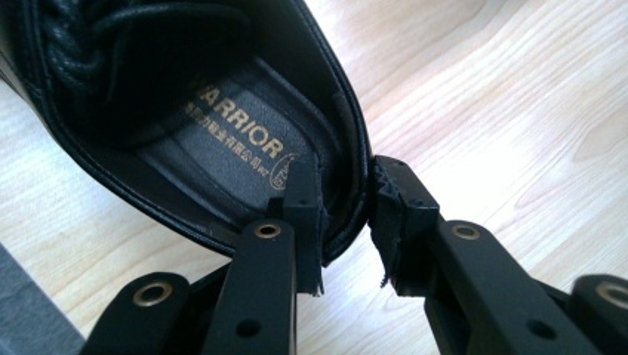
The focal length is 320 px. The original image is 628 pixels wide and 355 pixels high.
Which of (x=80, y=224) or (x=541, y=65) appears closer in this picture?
(x=80, y=224)

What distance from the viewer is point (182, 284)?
6.2 cm

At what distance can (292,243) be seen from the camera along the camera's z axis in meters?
0.071

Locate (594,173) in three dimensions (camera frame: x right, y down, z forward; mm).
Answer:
(208, -3, 237)

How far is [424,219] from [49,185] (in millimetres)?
185

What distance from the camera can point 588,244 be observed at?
23.9 centimetres

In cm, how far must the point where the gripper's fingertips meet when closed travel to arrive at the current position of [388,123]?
10.3

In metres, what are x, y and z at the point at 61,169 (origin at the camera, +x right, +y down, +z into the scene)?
(-0.131, -0.004, 0.165)

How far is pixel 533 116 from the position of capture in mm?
223

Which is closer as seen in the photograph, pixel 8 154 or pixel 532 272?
pixel 8 154

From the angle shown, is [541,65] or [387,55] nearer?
[387,55]

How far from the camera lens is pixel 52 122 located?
0.225ft

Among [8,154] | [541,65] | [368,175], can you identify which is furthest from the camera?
[541,65]

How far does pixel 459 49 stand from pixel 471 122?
0.157 ft

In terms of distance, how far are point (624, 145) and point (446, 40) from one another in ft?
0.543

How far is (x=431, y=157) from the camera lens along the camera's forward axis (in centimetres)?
20.8

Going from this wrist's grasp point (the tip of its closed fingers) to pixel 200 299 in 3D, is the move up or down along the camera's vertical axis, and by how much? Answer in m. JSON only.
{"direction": "down", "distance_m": 0.023}

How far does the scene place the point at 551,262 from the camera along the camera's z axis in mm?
233

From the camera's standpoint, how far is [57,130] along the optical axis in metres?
0.070

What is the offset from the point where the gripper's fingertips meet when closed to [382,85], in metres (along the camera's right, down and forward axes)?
(0.033, -0.059, 0.087)

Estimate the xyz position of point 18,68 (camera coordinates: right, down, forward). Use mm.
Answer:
(-57, -21, 62)

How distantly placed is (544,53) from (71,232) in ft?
1.032

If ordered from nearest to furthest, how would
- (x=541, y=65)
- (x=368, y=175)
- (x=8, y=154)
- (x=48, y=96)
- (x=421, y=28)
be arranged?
1. (x=48, y=96)
2. (x=368, y=175)
3. (x=8, y=154)
4. (x=421, y=28)
5. (x=541, y=65)

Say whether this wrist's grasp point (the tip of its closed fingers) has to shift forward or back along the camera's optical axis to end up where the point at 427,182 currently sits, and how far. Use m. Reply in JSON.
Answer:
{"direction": "forward", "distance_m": 0.097}

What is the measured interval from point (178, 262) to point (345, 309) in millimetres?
105

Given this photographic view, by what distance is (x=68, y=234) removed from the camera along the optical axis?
0.168 m

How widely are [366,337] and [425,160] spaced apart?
4.74 inches
